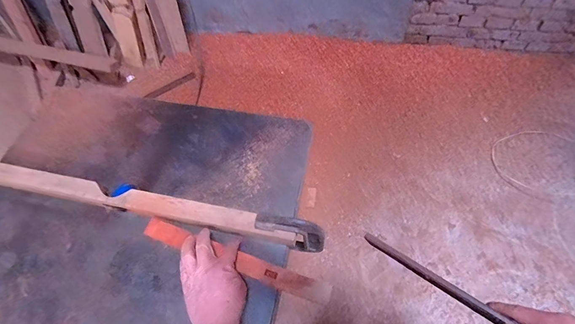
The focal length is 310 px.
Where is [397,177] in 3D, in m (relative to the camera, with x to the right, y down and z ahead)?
(0.500, 0.072, 1.421)

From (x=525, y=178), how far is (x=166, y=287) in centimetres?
149.6

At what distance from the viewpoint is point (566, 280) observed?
1198 millimetres

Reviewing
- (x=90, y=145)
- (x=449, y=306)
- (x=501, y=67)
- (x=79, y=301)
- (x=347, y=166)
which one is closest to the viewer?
(x=79, y=301)

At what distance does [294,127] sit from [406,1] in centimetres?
116.9

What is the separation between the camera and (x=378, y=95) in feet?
5.213

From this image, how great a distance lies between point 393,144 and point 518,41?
825mm

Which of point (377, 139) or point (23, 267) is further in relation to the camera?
point (377, 139)

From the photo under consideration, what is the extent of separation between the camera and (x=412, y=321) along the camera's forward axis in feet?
3.846

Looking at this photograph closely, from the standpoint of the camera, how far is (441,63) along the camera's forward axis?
63.88 inches

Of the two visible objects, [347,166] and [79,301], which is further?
[347,166]

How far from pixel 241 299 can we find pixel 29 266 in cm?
40.9

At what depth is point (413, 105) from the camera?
5.090 feet

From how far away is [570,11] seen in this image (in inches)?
54.48

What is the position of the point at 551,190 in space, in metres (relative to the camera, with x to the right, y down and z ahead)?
(1.123, 0.123, 1.334)

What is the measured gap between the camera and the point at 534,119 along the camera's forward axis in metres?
1.470

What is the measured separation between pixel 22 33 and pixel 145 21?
0.652 metres

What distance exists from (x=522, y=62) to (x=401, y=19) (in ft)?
2.217

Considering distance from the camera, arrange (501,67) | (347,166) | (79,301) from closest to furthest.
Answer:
(79,301) < (347,166) < (501,67)

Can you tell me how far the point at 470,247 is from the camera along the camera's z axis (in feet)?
4.151

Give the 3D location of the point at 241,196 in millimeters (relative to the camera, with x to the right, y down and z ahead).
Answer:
(-87, 65, 589)

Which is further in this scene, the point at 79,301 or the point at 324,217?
the point at 324,217

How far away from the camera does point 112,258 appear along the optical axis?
549 millimetres
